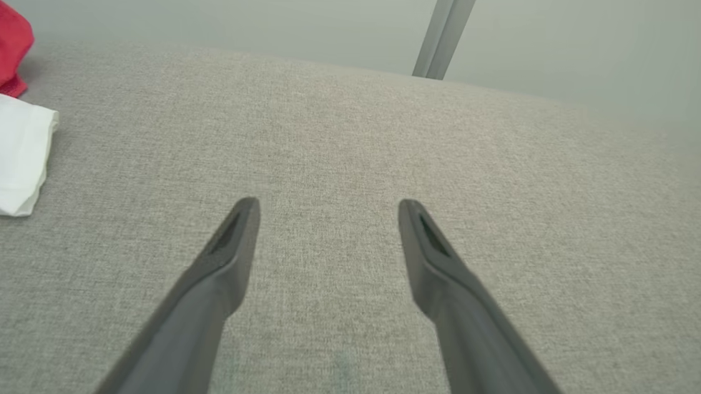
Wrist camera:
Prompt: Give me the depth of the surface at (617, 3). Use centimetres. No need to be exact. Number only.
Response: 69

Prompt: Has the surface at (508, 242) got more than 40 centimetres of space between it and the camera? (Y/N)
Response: N

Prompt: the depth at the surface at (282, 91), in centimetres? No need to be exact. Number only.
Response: 31

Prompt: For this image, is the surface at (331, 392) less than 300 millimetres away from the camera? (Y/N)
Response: Y

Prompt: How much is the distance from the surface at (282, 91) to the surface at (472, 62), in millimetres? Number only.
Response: 566

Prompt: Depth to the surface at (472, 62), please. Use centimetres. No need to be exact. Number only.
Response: 74

